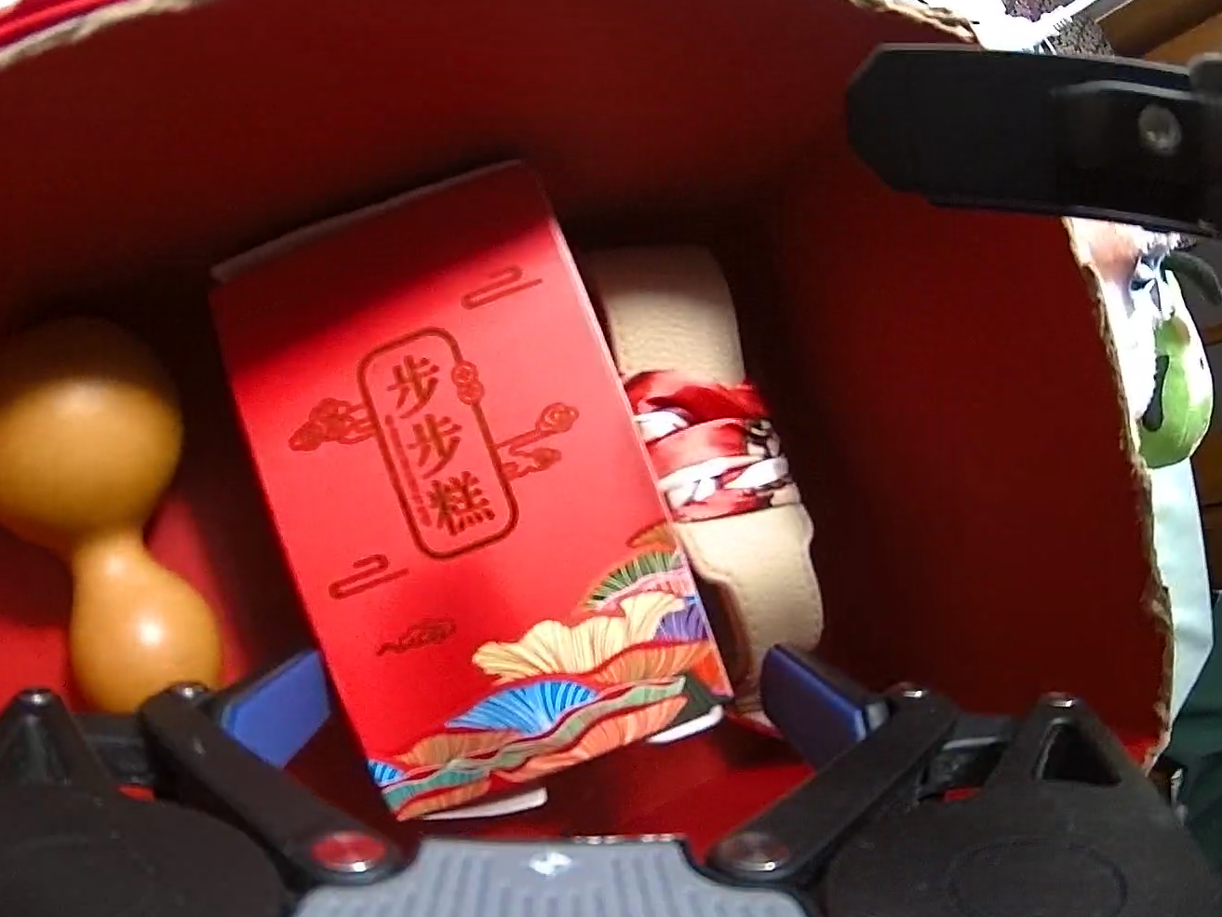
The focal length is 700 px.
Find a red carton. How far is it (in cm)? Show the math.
Pixel: (495, 582)
Edges: (288, 556), (632, 429)
Size in the image = sqrt((632 - 288)^2 + (556 - 429)^2) = 367 px
True size: about 7.7 cm
Distance = focal length * true size / size in the image = 700 * 7.7 / 367 = 14.7 cm
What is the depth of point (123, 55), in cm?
6.9
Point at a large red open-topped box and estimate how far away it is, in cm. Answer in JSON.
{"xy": [113, 136], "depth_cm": 8.6}
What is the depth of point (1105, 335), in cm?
11.9
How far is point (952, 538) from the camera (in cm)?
17.7
